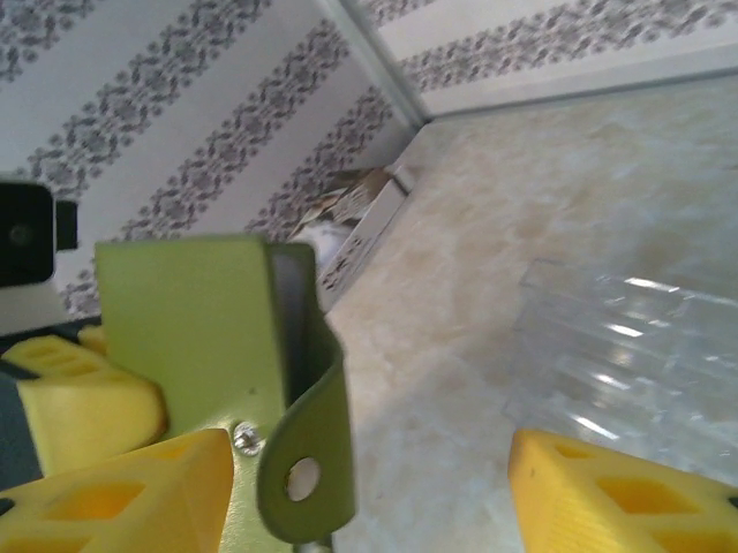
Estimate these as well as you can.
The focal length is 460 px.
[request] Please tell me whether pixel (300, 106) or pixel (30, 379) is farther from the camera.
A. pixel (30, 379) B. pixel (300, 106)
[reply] B
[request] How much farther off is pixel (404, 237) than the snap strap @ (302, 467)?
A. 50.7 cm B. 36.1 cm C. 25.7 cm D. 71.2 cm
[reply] A
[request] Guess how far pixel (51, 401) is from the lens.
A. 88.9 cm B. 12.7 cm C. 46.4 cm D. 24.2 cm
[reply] B
